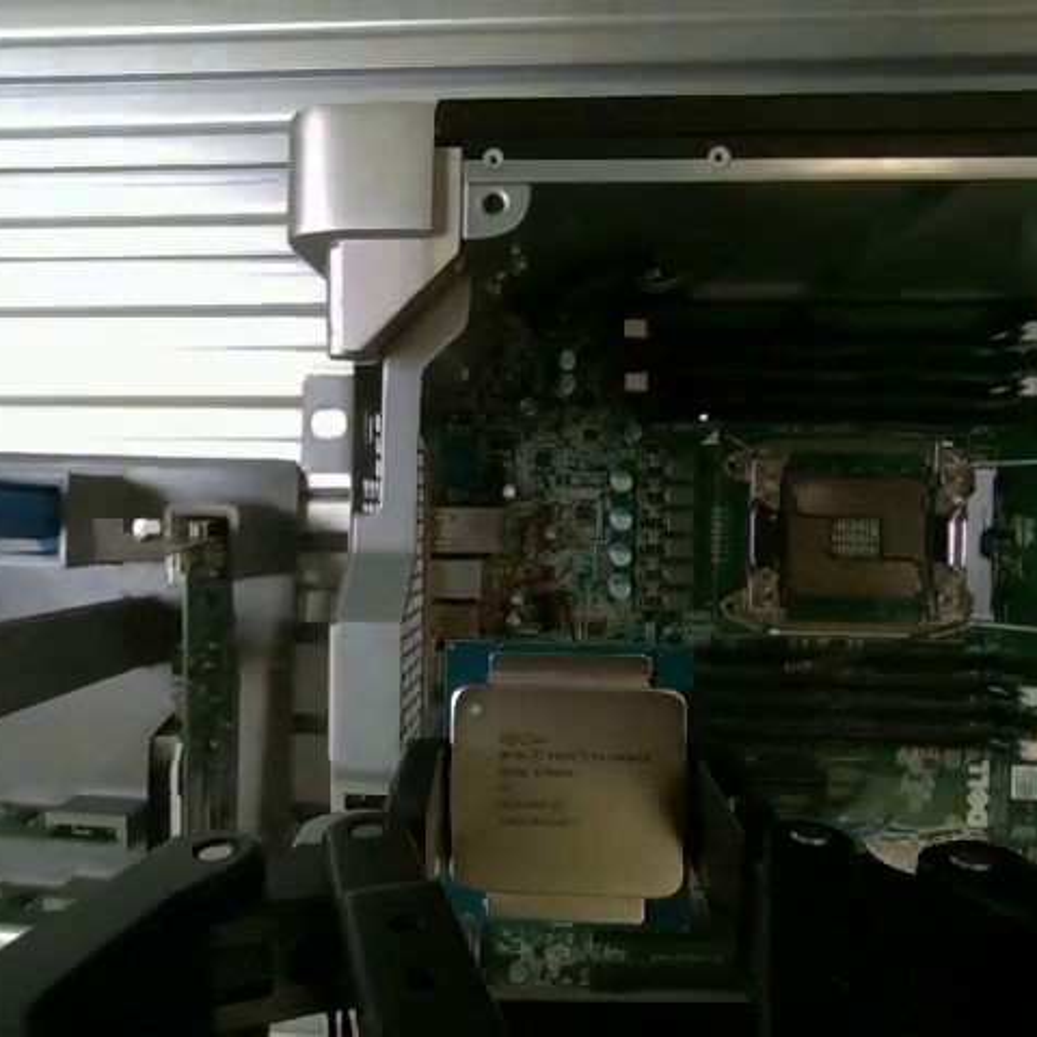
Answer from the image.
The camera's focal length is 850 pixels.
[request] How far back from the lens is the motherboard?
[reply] 33.1 cm
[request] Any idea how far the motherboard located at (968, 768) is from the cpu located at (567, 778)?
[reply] 26.6 cm
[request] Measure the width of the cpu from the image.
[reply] 3.8 cm
